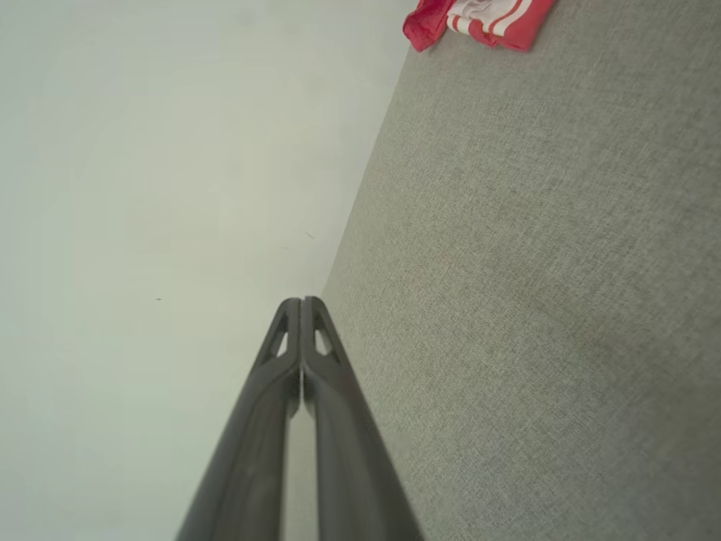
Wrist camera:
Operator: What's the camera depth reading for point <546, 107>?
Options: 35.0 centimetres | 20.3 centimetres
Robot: 20.3 centimetres
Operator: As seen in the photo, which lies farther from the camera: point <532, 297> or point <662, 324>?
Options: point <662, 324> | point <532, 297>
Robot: point <532, 297>
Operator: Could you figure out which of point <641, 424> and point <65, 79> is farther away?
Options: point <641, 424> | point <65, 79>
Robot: point <65, 79>
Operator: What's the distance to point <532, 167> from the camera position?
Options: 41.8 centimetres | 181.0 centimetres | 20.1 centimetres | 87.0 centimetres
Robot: 20.1 centimetres
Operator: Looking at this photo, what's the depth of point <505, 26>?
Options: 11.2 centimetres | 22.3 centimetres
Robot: 22.3 centimetres
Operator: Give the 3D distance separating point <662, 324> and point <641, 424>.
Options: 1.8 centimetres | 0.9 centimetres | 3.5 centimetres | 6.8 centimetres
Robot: 3.5 centimetres
